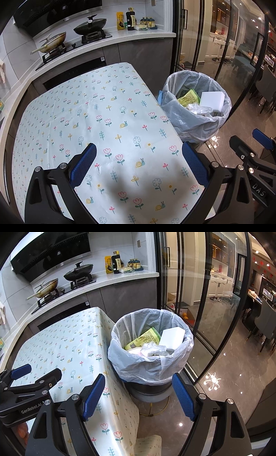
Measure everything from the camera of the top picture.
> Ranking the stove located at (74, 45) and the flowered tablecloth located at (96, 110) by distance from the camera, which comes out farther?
The stove, I'd say.
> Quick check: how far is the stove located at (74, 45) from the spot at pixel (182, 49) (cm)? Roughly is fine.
Roughly 102 centimetres in a straight line.
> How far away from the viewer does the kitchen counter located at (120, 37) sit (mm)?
That's 637 millimetres.
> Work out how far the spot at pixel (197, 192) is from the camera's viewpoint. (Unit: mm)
Its depth is about 138 millimetres.
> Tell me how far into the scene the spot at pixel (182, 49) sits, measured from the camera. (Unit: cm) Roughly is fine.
About 89 centimetres.
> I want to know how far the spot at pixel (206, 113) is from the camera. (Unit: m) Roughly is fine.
That's 0.31 metres.
